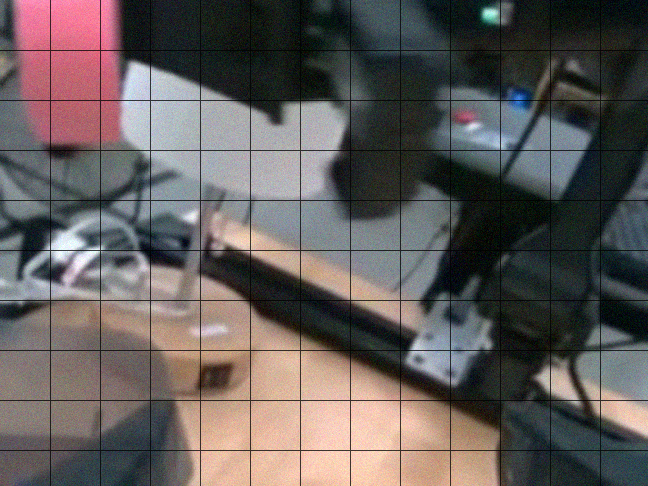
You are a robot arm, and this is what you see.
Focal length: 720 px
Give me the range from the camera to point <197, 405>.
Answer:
52.5 cm
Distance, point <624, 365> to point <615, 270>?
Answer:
12.2 cm
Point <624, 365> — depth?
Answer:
93.4 cm
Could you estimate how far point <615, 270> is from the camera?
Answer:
93.4 cm
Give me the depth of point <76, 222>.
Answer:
62.8 cm
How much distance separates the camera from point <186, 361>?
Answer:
52.0 cm
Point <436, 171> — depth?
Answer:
96.5 cm
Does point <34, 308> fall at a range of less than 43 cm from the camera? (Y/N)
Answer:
N
